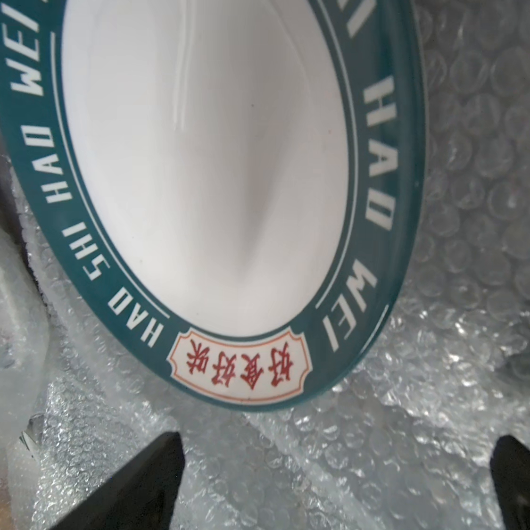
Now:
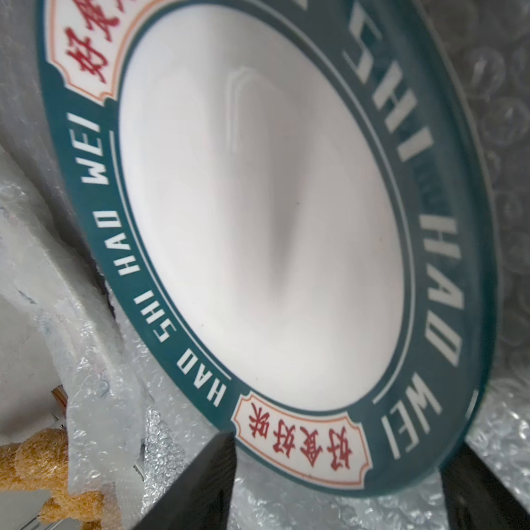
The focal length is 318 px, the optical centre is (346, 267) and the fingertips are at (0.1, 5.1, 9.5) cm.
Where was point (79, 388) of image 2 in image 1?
out of view
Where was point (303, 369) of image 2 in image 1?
[248, 297]
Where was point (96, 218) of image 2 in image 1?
[24, 133]
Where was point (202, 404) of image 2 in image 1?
[135, 345]
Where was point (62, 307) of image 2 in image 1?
out of view
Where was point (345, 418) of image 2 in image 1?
[288, 333]
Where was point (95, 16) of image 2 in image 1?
out of view
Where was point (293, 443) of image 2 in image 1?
[233, 372]
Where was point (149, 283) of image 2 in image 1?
[82, 214]
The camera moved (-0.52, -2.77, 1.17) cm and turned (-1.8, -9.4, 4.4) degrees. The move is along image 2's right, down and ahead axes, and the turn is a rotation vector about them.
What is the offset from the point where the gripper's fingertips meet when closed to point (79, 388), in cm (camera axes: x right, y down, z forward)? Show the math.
In image 1: out of view, so can't triangulate
Depth by eye ≈ 25.4 cm
Right of the camera ≈ -21.4 cm
Down from the camera ≈ 9.1 cm
Offset = (right, down, depth) - fingertips = (-21.4, 9.1, 25.4) - (0.1, 5.1, 9.5) = (-21.5, 4.0, 15.9) cm
Between the fingers? no
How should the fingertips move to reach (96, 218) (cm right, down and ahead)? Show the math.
In image 1: (24, 133)
Lens distortion: small, but non-square pixels can throw off triangulation
Depth by eye ≈ 16.2 cm
Right of the camera = (x - centre x) * depth / focal length = (96 - 346) * 16.2 / 318 = -12.7 cm
Down from the camera = (y - centre y) * depth / focal length = (218 - 267) * 16.2 / 318 = -2.5 cm
Offset = (right, down, depth) - fingertips = (-12.7, -2.5, 16.2) - (0.1, 5.1, 9.5) = (-12.8, -7.6, 6.7) cm
Between the fingers? no
